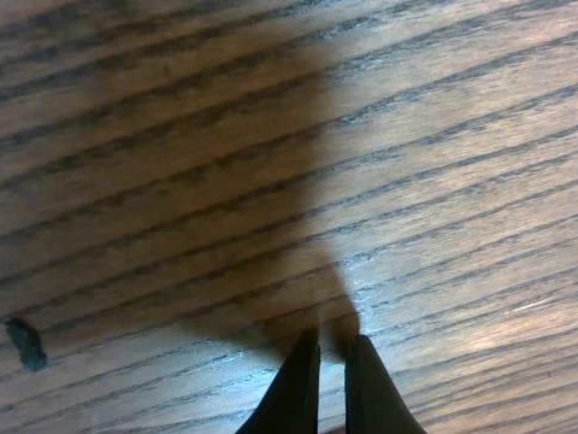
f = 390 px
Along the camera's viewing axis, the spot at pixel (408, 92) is 7.6 cm out.
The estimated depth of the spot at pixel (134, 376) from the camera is 9.3 cm.
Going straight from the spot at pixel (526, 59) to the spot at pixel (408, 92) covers 2.6 cm.
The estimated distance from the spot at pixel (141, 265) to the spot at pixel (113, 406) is 3.8 cm.
